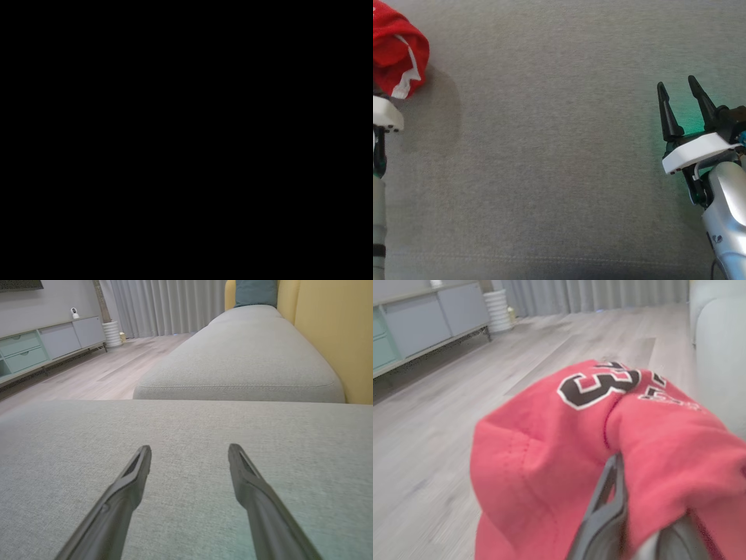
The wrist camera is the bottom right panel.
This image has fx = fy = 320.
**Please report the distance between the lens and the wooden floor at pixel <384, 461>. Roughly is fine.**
~136 cm

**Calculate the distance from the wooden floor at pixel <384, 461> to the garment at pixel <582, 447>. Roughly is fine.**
~143 cm

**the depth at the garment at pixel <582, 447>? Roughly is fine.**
~10 cm

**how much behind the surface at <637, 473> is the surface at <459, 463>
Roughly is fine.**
~112 cm

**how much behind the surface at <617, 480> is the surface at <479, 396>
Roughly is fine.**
~171 cm

